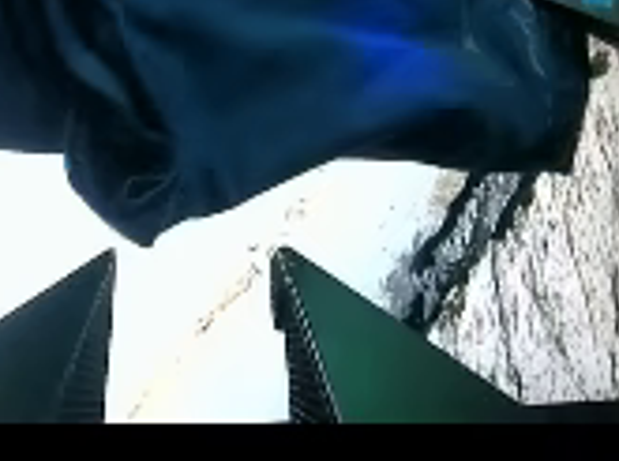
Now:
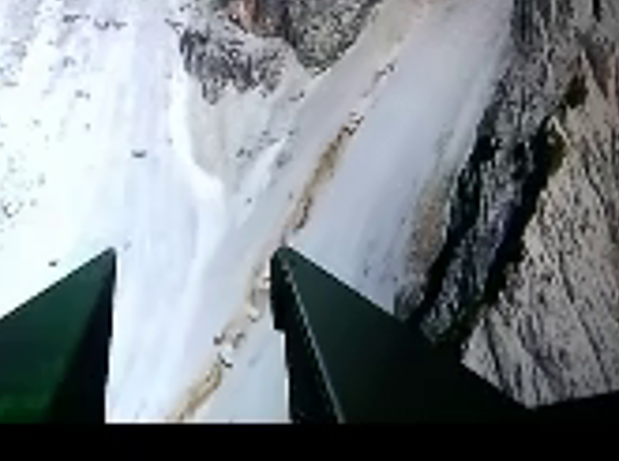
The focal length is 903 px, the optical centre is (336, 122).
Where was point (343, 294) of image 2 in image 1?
on the gripper
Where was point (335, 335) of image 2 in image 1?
on the gripper
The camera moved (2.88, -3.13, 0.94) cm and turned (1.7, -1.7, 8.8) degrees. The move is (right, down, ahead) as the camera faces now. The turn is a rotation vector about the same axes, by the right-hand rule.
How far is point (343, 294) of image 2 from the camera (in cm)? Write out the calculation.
Same point in image 1: it moves with the camera, so can't triangulate
Depth by eye ≈ 13.9 cm
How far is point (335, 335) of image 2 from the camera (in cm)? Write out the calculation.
Same point in image 1: it moves with the camera, so can't triangulate
Depth by eye ≈ 12.5 cm
